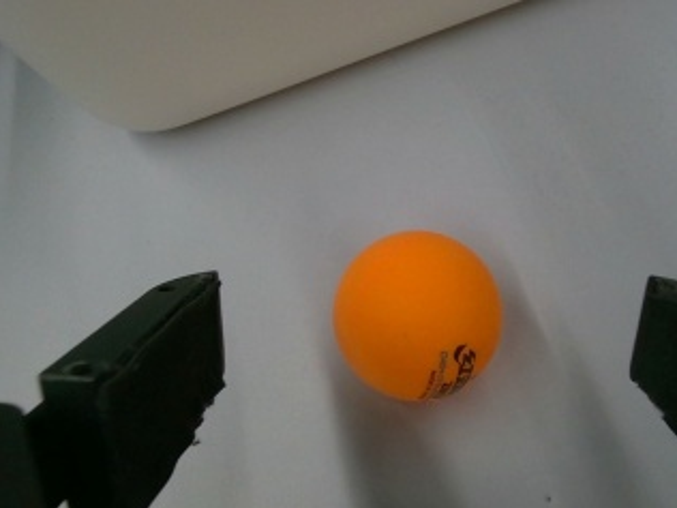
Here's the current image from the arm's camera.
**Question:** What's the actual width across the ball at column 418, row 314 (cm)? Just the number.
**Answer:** 3.9

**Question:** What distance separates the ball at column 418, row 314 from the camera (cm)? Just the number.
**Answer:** 9.8

